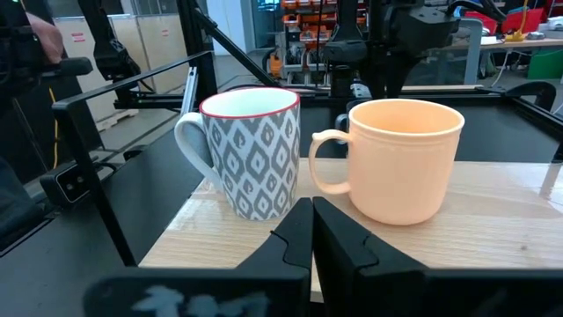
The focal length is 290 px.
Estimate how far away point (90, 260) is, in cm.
28.8
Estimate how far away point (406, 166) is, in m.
0.21
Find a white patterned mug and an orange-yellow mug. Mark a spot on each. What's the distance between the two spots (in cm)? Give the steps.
White patterned mug: pixel (247, 120), depth ≈ 20.6 cm
Orange-yellow mug: pixel (401, 137), depth ≈ 19.5 cm
Offset in the image plane ≈ 10.8 cm
Depth offset = 20.6 - 19.5 = 1.1 cm
Total distance = √(offset in the image plane² + depth offset²) = √(10.8² + 1.1²) = 10.9 cm
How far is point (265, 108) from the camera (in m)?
0.24
